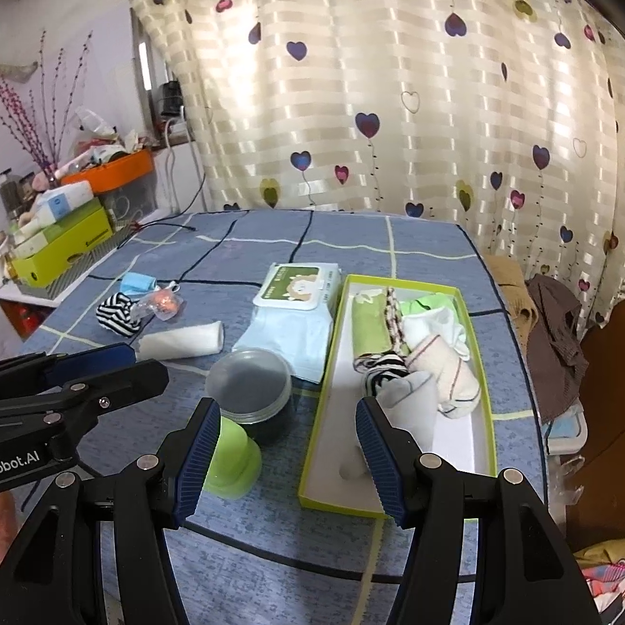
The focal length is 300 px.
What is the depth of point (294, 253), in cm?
49.6
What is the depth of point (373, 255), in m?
0.472
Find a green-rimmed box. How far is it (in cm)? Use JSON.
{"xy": [464, 441], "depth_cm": 22.1}
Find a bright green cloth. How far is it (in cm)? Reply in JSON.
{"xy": [371, 337], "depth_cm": 29.1}
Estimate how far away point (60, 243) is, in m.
0.543
